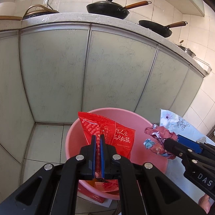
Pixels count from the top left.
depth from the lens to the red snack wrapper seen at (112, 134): 0.138 metres.
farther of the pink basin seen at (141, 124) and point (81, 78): Point (81, 78).
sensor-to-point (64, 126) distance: 0.736 metres.
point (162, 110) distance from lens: 0.349 metres.
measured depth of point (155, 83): 0.645 metres.
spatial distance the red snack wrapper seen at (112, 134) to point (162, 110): 0.294 metres.
